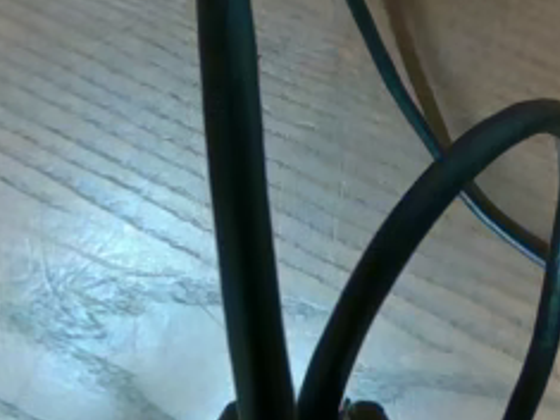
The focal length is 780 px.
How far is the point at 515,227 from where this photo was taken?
0.808ft

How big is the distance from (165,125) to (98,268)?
0.173 ft

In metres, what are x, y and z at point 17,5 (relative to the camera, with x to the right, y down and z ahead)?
(-0.080, -0.062, 0.235)

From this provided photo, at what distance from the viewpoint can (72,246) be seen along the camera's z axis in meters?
0.254

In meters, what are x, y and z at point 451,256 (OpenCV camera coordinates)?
(0.056, 0.015, 0.250)

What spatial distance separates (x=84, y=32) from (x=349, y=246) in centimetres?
10.6

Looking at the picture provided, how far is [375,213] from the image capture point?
248 mm

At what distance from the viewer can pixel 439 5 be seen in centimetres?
23.0

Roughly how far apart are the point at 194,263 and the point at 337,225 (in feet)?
0.158

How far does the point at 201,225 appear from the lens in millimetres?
251

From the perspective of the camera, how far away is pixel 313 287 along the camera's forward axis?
0.255 meters

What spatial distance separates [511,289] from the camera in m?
0.253

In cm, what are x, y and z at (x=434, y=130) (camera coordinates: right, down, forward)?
(4.8, -2.5, 24.0)

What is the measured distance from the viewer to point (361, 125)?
24.0 centimetres

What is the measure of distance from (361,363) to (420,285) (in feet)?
0.111

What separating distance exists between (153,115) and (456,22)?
97 mm

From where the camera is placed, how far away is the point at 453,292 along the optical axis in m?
0.254

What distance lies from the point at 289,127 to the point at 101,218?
0.067 meters
